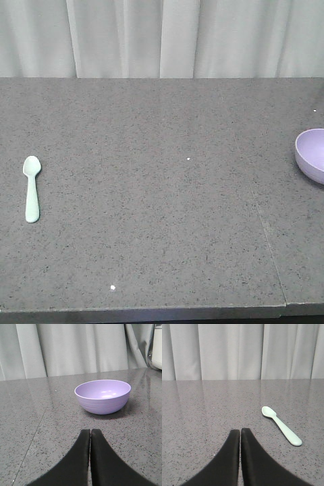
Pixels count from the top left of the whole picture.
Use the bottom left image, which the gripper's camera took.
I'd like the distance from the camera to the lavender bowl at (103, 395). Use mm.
From the lens, the lavender bowl at (103, 395) is about 449 millimeters away.
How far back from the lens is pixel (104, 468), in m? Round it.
The camera is separated from pixel (104, 468) by 0.07 meters.
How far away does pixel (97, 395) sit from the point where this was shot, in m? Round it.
Measured from the camera, pixel (97, 395) is 0.45 meters away.
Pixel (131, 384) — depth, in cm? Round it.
The depth of pixel (131, 384) is 57 centimeters.
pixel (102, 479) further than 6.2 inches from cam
Nope.
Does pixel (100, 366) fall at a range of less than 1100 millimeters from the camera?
Yep.
